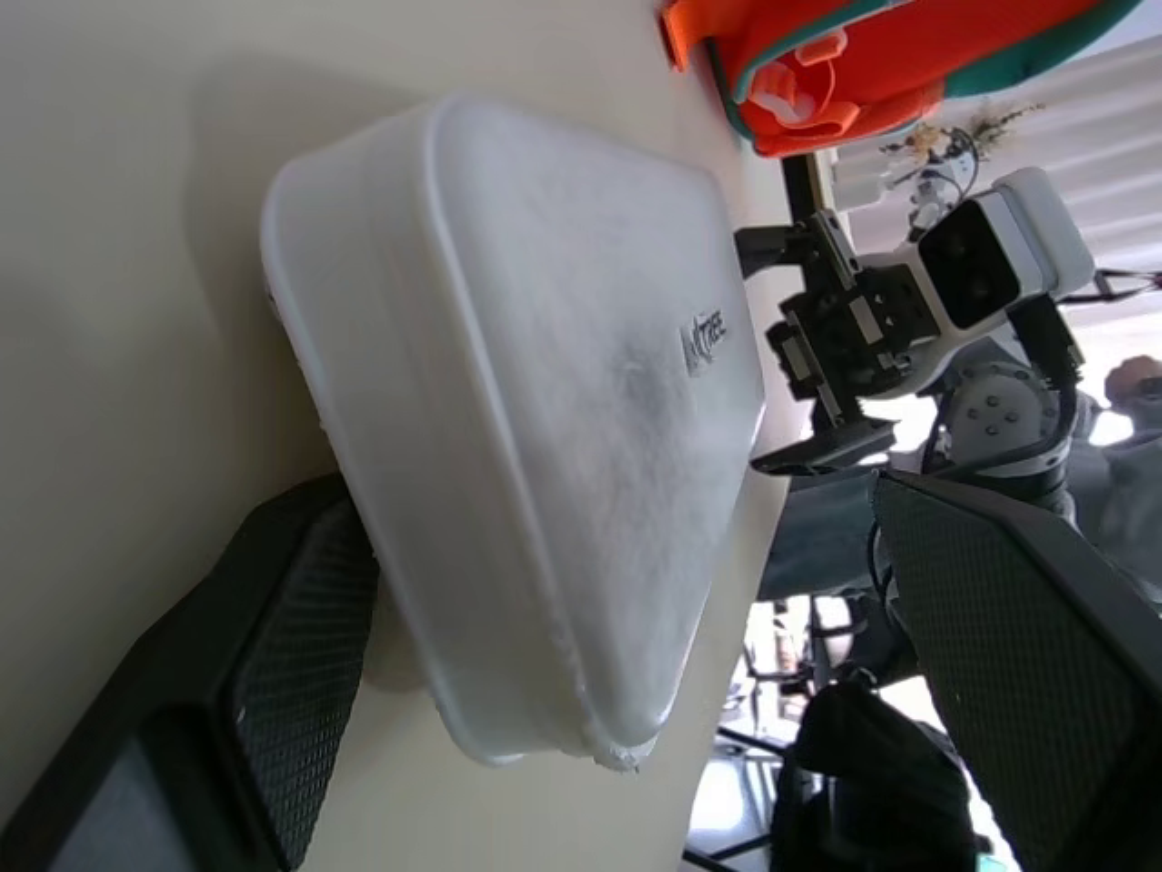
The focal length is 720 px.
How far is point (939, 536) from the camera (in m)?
0.084
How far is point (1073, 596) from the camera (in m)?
0.062
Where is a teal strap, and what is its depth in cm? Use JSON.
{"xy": [1035, 55], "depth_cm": 37.1}
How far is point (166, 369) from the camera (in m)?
0.076
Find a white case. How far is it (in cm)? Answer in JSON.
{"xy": [505, 289], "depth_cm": 7.4}
